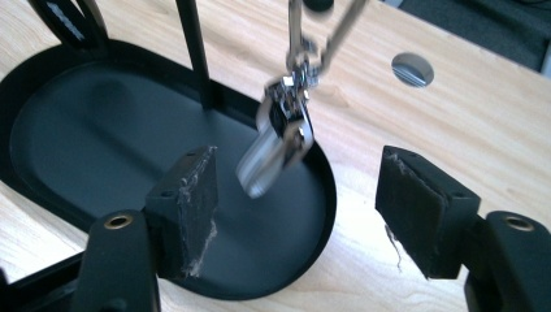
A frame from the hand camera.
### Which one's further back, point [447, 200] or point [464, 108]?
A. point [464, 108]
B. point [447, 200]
A. point [464, 108]

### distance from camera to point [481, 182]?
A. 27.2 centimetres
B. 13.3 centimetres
A. 27.2 centimetres

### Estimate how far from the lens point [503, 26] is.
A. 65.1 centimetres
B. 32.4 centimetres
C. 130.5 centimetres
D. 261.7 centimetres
C. 130.5 centimetres

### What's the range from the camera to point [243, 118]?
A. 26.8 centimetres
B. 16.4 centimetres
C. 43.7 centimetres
A. 26.8 centimetres

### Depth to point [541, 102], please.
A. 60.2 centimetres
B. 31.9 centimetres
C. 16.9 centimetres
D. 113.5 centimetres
B. 31.9 centimetres

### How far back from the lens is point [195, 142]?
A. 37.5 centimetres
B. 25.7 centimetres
B. 25.7 centimetres

